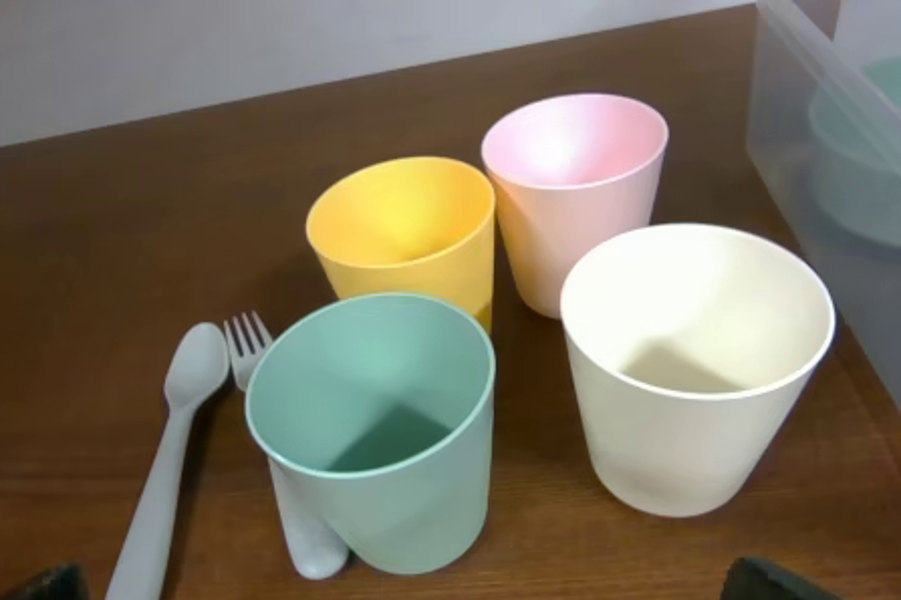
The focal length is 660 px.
Would a small leftward shift of the gripper, as seen by the wrist camera, take it toward or away from the pink cup at (571,150)?
away from
If a robot mixed up left and right and fetched what it thought was the left one of the white spoon at (200,363) and the yellow cup at (402,218) in this image, which would it bring, the white spoon at (200,363) or the yellow cup at (402,218)?
the yellow cup
Which image half, right or left, should the arm drop a lid in so it shares a side with the white spoon at (200,363)?
left
If rows were numbered upward starting from the bottom edge, which of the yellow cup at (402,218) or the white spoon at (200,363) would be in a lower-numbered row?
the white spoon
If the pink cup at (571,150) drifted to the right in the image, would it gain clearance from the yellow cup at (402,218)?
yes
